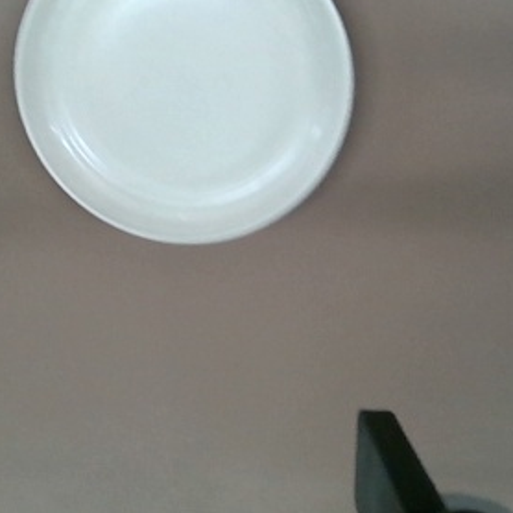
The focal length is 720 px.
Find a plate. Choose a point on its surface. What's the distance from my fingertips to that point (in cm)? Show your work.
Where the fingertips would meet: at (153, 425), depth ~ 16.4 cm
Plate: at (185, 56), depth ~ 43.5 cm
Forward = object depth - fingertip depth = 43.5 - 16.4 = 27.1 cm
Right of the fingertips ~ 0.2 cm
Down from the fingertips ~ -12.6 cm
Straight-line distance = sqrt(forward**2 + right**2 + down**2) = sqrt(27.1**2 + 0.2**2 + (-12.6)**2) = 29.9 cm
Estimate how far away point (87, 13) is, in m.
0.43
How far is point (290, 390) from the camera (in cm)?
51.3
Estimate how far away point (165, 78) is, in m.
0.44
